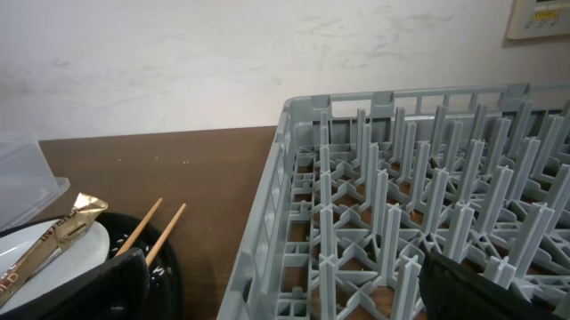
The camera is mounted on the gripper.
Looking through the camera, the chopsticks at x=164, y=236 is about 34 centimeters away.
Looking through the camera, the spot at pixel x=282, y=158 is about 33 centimeters away.
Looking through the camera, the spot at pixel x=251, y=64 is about 58 centimeters away.
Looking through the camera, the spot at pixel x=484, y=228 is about 29 centimeters away.
